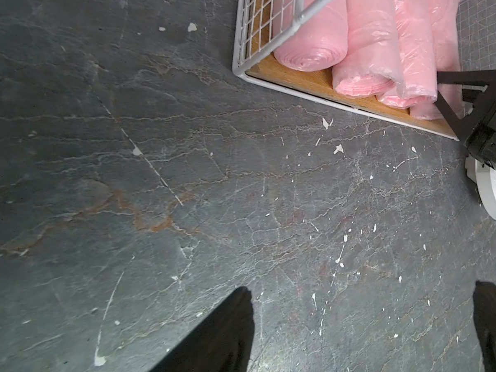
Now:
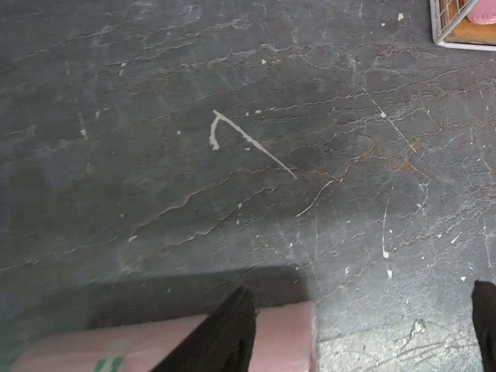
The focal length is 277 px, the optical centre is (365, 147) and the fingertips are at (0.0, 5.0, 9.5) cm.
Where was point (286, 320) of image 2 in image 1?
out of view
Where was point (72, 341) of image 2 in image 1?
out of view
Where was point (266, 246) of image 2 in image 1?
out of view
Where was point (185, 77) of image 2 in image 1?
out of view
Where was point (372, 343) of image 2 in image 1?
out of view
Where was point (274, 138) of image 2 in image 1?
out of view
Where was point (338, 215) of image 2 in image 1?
[3, 313]
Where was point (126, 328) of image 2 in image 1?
out of view
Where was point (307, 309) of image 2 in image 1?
out of view
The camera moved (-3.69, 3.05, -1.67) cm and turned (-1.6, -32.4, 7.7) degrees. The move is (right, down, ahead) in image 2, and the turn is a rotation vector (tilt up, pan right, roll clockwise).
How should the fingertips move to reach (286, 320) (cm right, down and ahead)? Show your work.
In image 1: out of view, so can't triangulate
Depth by eye ~ 14.8 cm
Right of the camera ~ -4.2 cm
Down from the camera ~ 8.7 cm
From the fingertips = (right, down, depth) - fingertips = (-4.2, 8.7, 14.8) - (0.0, 5.0, 9.5) = (-4.2, 3.7, 5.3) cm
Is that point where the fingertips would close? no
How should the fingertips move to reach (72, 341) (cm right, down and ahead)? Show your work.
In image 1: out of view, so can't triangulate
Depth by eye ~ 13.4 cm
Right of the camera ~ -14.2 cm
Down from the camera ~ 8.8 cm
From the fingertips = (right, down, depth) - fingertips = (-14.2, 8.8, 13.4) - (0.0, 5.0, 9.5) = (-14.2, 3.8, 3.9) cm
Is that point where the fingertips would close? no
